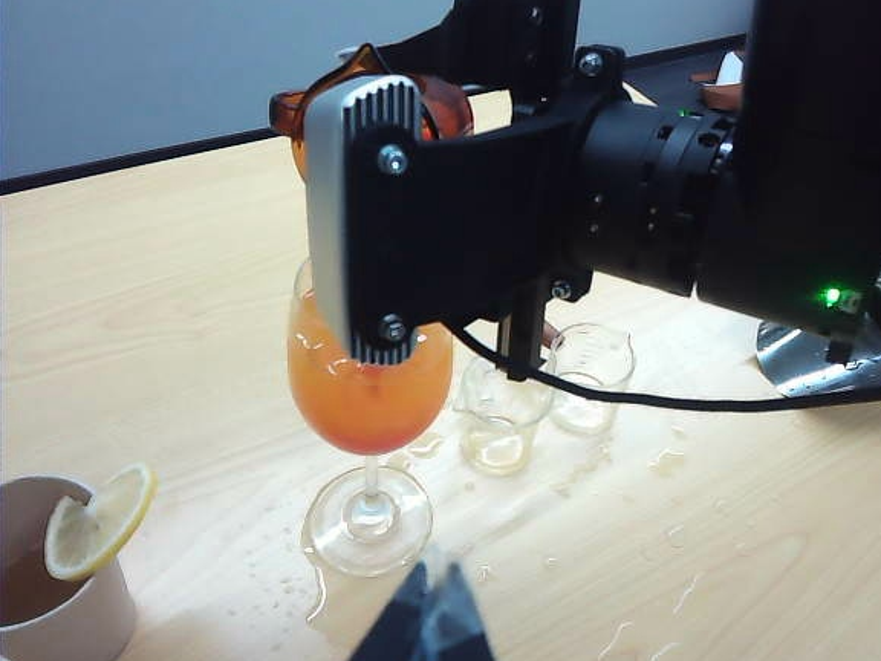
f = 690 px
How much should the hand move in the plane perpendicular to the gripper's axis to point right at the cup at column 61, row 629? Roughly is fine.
left by 18 cm, down by 19 cm

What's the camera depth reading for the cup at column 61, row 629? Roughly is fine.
30 cm

